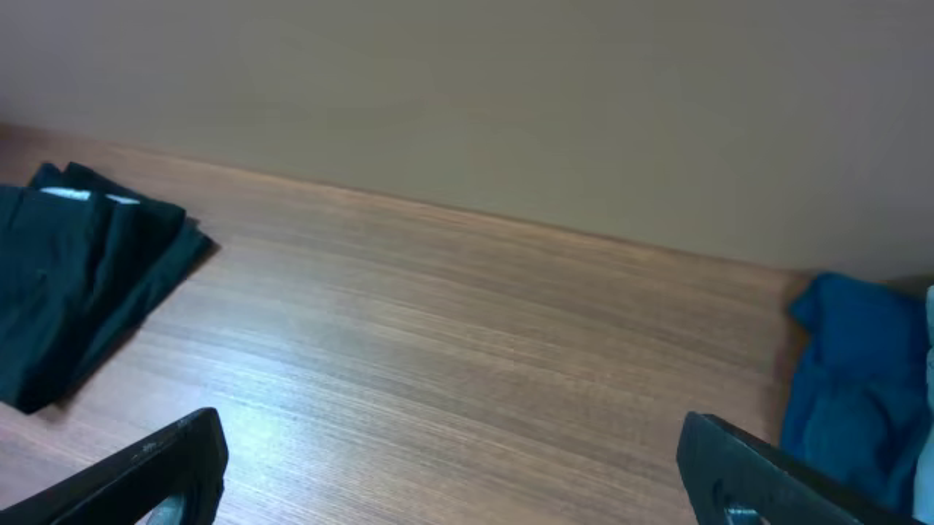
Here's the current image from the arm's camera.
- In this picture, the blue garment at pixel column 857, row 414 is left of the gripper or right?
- For the blue garment at pixel column 857, row 414, it's right.
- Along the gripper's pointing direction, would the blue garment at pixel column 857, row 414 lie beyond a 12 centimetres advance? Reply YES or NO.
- YES
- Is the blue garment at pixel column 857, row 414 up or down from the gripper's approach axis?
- Move down.
